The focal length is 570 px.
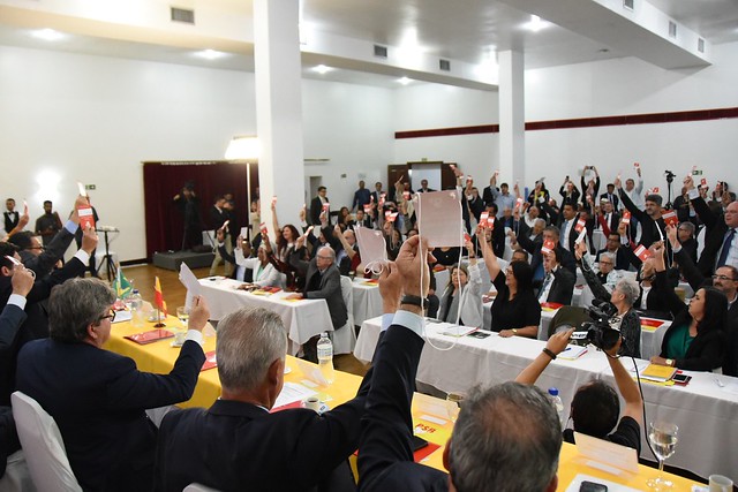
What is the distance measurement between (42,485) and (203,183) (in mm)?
11678

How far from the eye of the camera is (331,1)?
7.79 metres

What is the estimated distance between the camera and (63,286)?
7.50ft

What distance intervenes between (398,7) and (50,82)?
7.06 metres

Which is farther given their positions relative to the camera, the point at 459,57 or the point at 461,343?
the point at 459,57

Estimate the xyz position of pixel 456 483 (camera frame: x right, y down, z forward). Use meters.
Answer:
(0.15, 0.42, 1.00)

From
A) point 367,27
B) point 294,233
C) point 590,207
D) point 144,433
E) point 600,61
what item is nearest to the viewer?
point 144,433

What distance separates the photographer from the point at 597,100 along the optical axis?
45.3 ft

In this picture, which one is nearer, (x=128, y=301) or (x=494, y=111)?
(x=128, y=301)

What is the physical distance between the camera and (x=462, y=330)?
14.3 feet

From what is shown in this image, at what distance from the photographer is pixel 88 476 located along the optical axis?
87.6 inches

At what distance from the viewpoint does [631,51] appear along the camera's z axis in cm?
954

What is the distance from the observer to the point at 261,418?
4.76 feet

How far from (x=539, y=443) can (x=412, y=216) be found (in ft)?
33.3

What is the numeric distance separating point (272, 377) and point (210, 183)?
12.5m

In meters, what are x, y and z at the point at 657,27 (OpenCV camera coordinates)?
(4.27, -3.24, 8.37)

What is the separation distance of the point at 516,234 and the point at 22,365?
24.9 ft

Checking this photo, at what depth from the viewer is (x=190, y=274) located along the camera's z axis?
122 inches

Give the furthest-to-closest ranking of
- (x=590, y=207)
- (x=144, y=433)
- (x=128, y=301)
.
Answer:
(x=590, y=207) > (x=128, y=301) > (x=144, y=433)

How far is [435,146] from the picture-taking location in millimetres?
17125

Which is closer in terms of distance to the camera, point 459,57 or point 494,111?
point 459,57

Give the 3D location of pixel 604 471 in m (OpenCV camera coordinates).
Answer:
(0.87, 0.83, 2.08)

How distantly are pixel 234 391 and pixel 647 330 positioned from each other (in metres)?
3.75
